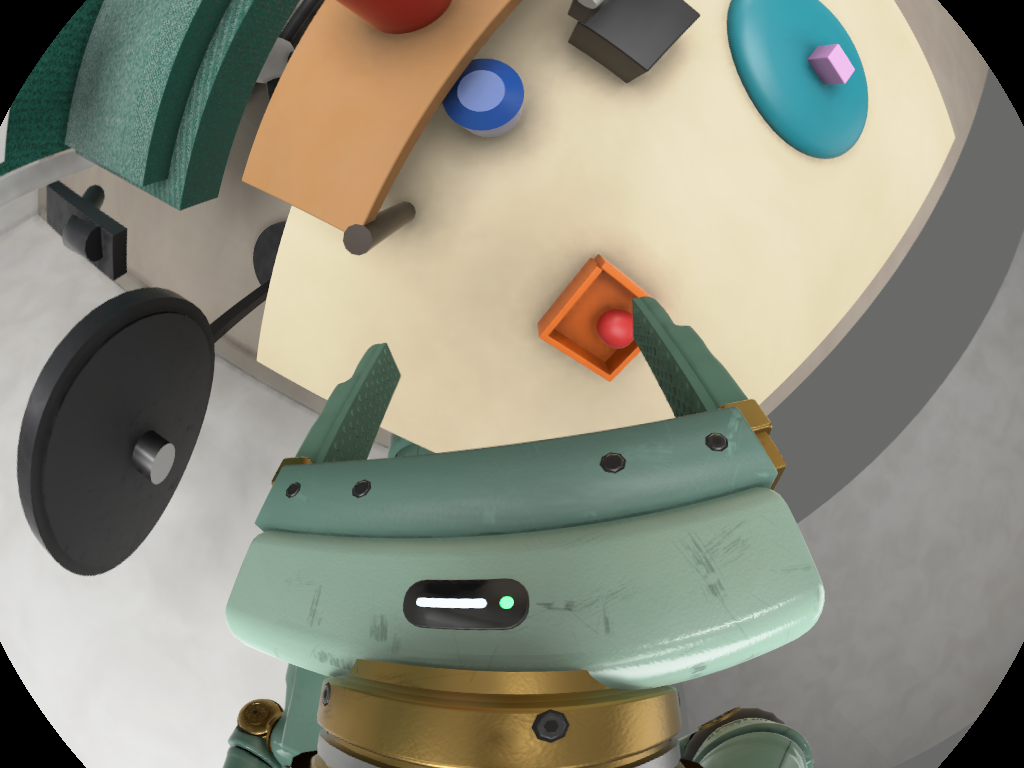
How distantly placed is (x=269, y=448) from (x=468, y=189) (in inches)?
55.46

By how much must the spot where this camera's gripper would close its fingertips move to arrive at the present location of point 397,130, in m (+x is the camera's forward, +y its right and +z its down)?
(0.019, -0.071, -0.141)

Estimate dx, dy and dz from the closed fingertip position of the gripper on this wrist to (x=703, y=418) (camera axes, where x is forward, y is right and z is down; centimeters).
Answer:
(-9.0, 4.0, 2.7)

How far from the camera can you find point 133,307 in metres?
0.313

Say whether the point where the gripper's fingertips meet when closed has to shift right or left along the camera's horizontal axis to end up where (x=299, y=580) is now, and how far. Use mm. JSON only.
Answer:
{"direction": "left", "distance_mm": 37}

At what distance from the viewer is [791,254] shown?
314mm

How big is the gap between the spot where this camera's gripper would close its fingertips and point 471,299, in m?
0.236

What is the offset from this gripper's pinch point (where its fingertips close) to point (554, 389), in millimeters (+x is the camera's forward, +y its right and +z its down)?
(294, 57, 28)

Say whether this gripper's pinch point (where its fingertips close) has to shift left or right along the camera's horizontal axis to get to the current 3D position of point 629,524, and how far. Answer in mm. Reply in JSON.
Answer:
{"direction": "right", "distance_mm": 20}

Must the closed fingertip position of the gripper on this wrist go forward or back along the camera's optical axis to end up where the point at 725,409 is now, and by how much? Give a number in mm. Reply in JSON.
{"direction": "back", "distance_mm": 89}

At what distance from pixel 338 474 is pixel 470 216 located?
310mm

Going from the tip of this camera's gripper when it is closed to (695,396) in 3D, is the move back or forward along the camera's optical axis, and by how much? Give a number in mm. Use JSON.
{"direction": "back", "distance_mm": 65}

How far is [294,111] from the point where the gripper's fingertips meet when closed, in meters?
0.224

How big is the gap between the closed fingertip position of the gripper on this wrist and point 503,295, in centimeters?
23.0

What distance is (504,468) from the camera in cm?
6.3

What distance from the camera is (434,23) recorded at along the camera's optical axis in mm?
125

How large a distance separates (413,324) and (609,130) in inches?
11.82

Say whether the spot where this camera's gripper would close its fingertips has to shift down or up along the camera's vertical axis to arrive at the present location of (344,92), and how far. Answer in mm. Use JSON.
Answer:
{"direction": "up", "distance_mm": 170}

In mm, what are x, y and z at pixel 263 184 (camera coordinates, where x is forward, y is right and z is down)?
(181, -186, -149)

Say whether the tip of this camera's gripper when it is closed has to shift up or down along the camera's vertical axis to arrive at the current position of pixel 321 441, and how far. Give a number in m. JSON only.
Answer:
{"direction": "down", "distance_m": 0.039}
